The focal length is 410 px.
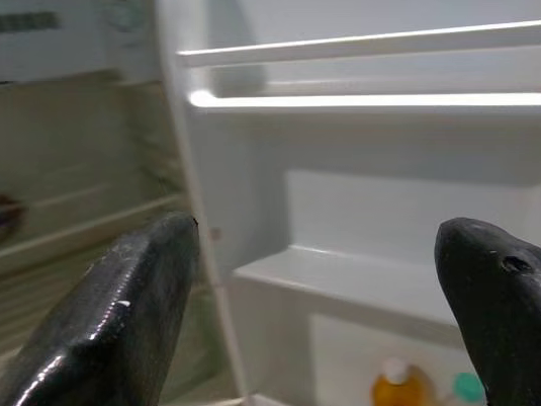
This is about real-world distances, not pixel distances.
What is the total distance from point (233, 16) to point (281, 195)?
207 millimetres

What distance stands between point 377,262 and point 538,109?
244 mm

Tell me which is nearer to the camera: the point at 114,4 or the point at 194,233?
the point at 194,233

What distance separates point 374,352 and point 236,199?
26.8 centimetres

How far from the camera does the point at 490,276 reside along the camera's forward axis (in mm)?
75

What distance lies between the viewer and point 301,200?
49.8cm

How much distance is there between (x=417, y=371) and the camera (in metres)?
0.494

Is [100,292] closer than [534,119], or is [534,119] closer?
[100,292]

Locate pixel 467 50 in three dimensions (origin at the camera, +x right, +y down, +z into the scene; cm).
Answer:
(13.6, -10.6, 27.8)

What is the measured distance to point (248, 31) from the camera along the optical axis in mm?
445

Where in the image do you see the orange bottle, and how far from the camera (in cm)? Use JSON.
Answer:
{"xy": [395, 405], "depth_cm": 50.3}

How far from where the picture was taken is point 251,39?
44.7 cm

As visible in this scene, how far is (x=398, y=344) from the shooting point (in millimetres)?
497

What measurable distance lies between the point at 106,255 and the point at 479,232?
72 millimetres

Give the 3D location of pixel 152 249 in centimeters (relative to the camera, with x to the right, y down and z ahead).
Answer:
(-2.1, 0.8, 7.4)

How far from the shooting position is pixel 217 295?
0.529 meters

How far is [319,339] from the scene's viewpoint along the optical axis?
586 millimetres

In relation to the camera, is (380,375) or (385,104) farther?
(380,375)
